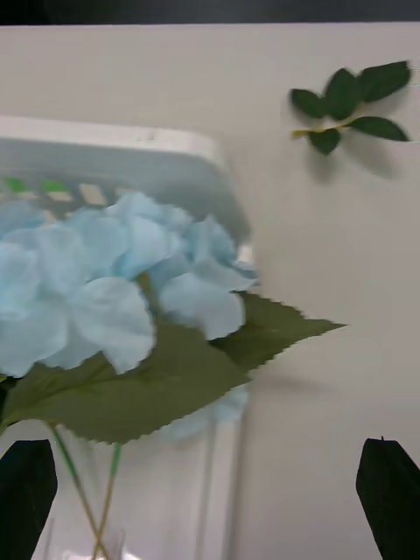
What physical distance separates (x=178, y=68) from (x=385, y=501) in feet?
1.246

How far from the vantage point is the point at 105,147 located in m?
0.183

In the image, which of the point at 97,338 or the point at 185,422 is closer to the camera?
the point at 97,338

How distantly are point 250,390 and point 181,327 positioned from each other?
0.130m

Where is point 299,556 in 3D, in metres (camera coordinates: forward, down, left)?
(0.238, 0.195, -0.064)

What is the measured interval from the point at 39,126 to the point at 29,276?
10.6cm

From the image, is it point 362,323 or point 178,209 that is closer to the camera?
point 178,209

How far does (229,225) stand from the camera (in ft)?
0.781

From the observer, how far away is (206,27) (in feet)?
1.166

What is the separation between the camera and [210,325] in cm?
16.7

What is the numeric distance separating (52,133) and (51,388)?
13.4cm

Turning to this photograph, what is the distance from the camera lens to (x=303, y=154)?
31.5cm

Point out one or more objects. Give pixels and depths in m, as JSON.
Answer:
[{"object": "blue flower", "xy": [106, 281], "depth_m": 0.137}, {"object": "sprig", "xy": [351, 106], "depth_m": 0.317}]

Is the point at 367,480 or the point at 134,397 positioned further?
the point at 134,397

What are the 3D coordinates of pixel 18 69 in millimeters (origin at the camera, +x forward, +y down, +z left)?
(348, -217, 194)

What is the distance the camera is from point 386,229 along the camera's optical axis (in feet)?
0.966

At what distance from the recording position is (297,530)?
242 millimetres

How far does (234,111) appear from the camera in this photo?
0.328 metres
